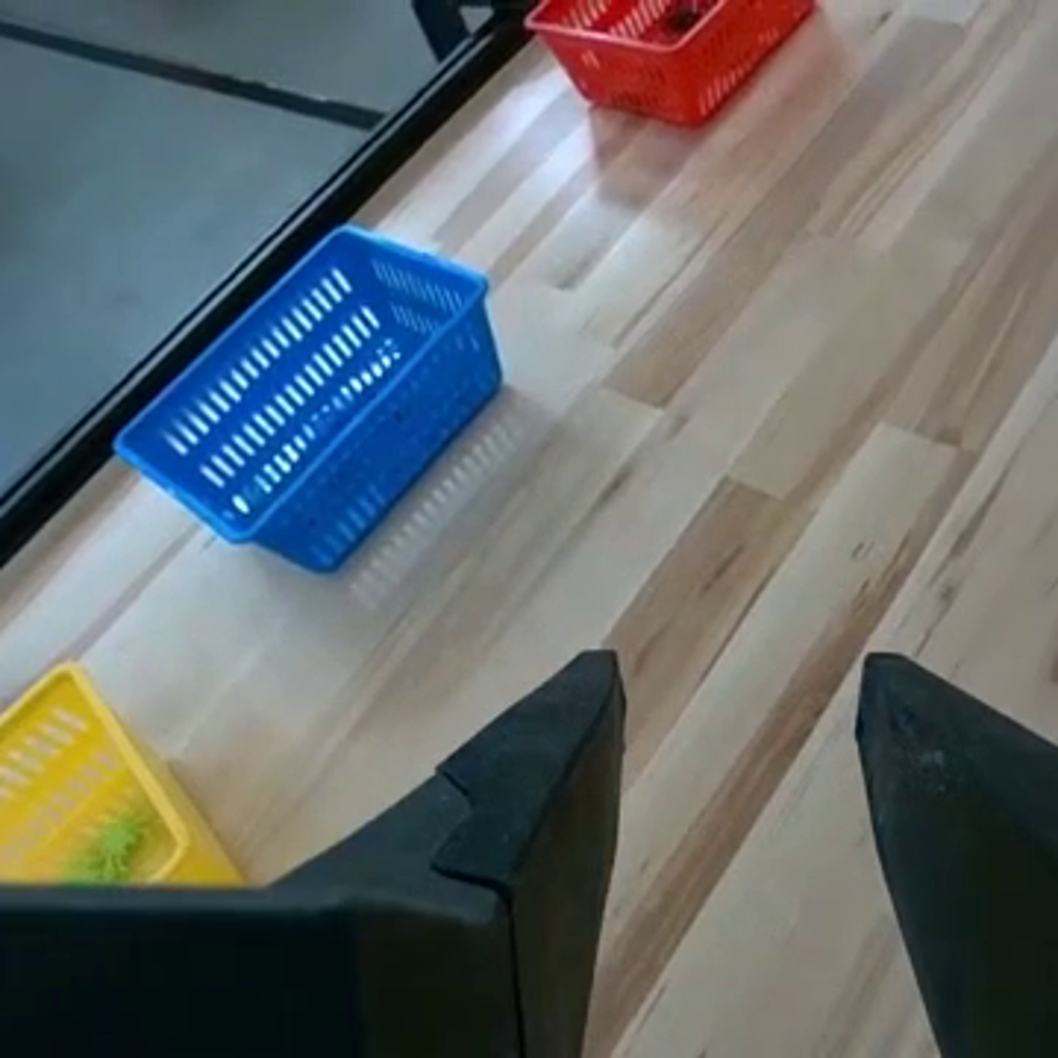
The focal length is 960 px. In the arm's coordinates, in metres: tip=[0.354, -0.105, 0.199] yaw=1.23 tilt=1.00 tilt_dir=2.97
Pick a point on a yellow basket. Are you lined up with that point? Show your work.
Yellow basket: at (54, 777)
Where the gripper would land if it went straight down: (882, 1016)
Offset right in the image: about -0.305 m
Offset up in the image: about 0.092 m
Image right, in the arm's axes = (cos(yaw), sin(yaw)) = (cos(1.23), sin(1.23)) = (0.334, 0.942)
Image up, in the arm's axes = (-sin(yaw), cos(yaw)) = (-0.942, 0.334)
Move = offset right * image right + offset up * image up = -0.305 * (0.334, 0.942) + 0.092 * (-0.942, 0.334) = (-0.189, -0.257) m
Goal = tip + move = (0.354, -0.105) + (-0.189, -0.257) = (0.165, -0.362) m
Length of the move = sqrt((-0.189)^2 + (-0.257)^2) = 0.319 m
Lined up (within 0.02 m)? 0.319 >= 0.02, so no
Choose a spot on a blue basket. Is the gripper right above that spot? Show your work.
Blue basket: at (289, 439)
Where the gripper would land if it went straight down: (882, 1016)
Offset right in the image: about -0.257 m
Offset up in the image: about 0.272 m
Image right, in the arm's axes = (cos(yaw), sin(yaw)) = (cos(1.23), sin(1.23)) = (0.334, 0.942)
Image up, in the arm's axes = (-sin(yaw), cos(yaw)) = (-0.942, 0.334)
Move = offset right * image right + offset up * image up = -0.257 * (0.334, 0.942) + 0.272 * (-0.942, 0.334) = (-0.342, -0.151) m
Goal = tip + move = (0.354, -0.105) + (-0.342, -0.151) = (0.012, -0.256) m
Length of the move = sqrt((-0.342)^2 + (-0.151)^2) = 0.374 m
Lined up (within 0.02 m)? 0.374 >= 0.02, so no
